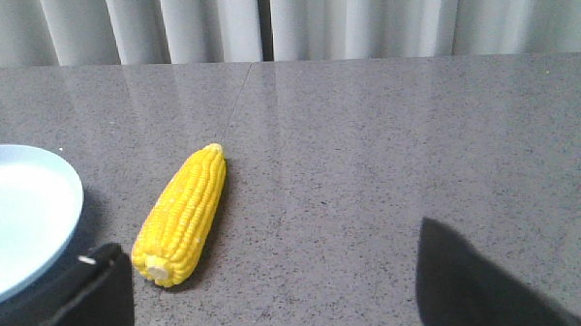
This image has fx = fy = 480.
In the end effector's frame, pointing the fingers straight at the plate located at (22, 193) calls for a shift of 0.251 metres left and 0.145 metres down.
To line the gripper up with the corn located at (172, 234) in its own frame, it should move 0.076 metres left and 0.120 metres down.
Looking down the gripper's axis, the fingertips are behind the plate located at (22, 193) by 0.332 metres.
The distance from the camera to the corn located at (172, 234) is 0.360 metres.
